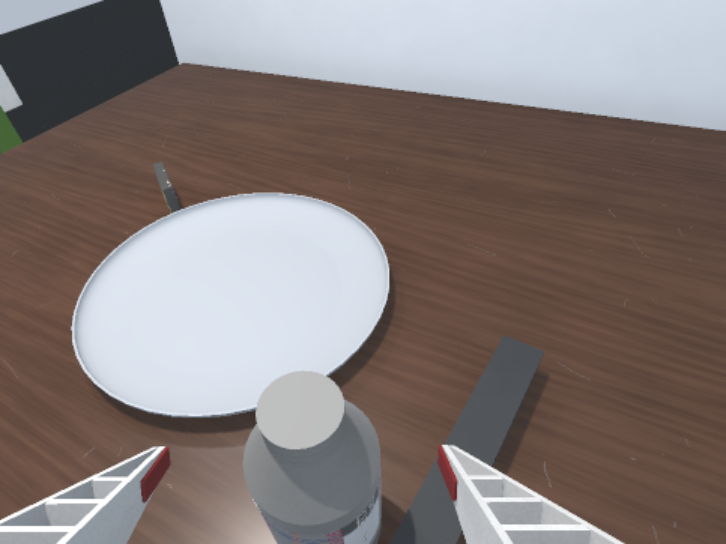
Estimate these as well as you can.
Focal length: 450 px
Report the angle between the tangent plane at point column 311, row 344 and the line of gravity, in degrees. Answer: Approx. 83°
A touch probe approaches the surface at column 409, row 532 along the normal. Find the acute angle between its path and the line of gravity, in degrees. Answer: Approx. 0°
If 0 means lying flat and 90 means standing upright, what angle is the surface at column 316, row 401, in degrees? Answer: Approx. 0°
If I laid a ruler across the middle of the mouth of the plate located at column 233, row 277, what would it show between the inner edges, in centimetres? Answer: Approx. 23.1 cm
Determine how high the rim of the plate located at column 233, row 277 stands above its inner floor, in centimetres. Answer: Approx. 1.5 cm
